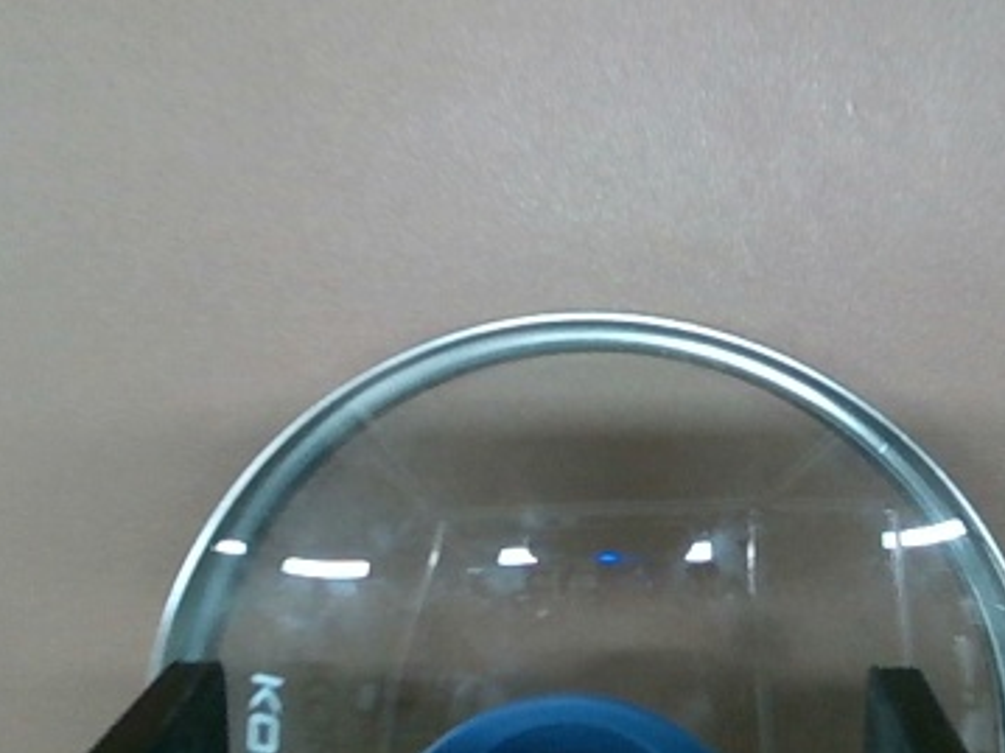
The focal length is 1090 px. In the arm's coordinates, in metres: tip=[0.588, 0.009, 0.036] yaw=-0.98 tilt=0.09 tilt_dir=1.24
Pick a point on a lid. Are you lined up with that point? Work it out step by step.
Lid: at (639, 510)
Spot straight below the gripper: (550, 688)
Gap right in the image ≈ 0.012 m
Gap up in the image ≈ 0.017 m
Image right, in the arm's axes = (cos(yaw), sin(yaw)) = (cos(-0.98), sin(-0.98)) = (0.557, -0.830)
Image up, in the arm's axes = (-sin(yaw), cos(yaw)) = (0.830, 0.557)
Move = gap right × image right + gap up × image up = 0.012 × (0.557, -0.830) + 0.017 × (0.830, 0.557) = (0.021, 0.000) m
Target = tip + move = (0.588, 0.009) + (0.021, 0.000) = (0.609, 0.009) m
Length of the move = √(0.021² + 0.000²) = 0.021 m
Lined up (within 0.02 m)? 0.021 ≥ 0.02, so no
